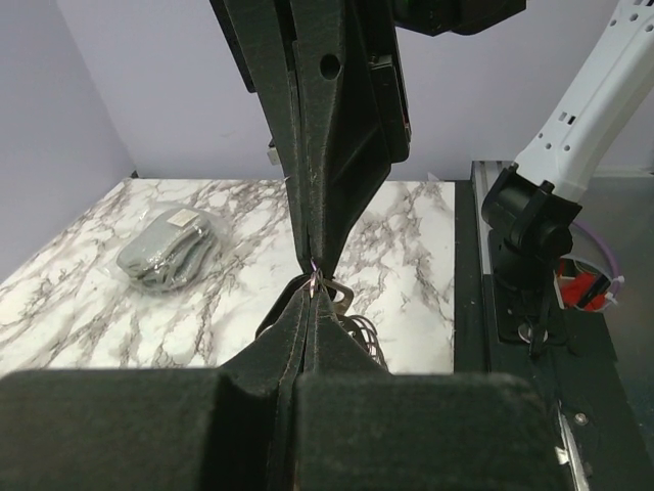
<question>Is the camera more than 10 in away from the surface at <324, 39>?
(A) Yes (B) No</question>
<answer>(B)</answer>
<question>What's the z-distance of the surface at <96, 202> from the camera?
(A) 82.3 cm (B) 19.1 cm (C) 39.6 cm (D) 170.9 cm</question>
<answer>(A)</answer>
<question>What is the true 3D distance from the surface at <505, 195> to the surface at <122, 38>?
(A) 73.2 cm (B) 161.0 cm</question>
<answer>(A)</answer>
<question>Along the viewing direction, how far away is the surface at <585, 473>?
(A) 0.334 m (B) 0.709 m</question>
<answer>(A)</answer>
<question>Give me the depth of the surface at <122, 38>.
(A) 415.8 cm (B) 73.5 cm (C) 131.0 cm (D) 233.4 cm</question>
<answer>(B)</answer>
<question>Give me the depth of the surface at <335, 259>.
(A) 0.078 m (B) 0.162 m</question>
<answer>(B)</answer>
